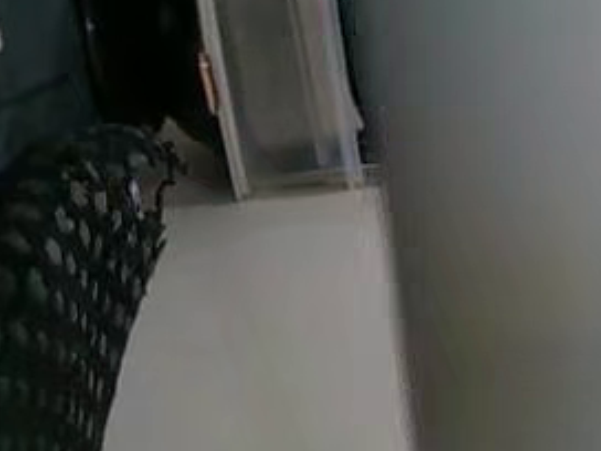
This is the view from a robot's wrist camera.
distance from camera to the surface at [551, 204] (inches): 3.1
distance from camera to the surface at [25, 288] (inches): 2.8
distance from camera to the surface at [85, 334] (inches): 3.1
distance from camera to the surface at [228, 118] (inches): 36.4
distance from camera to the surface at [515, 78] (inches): 2.8
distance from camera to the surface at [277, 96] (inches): 36.8
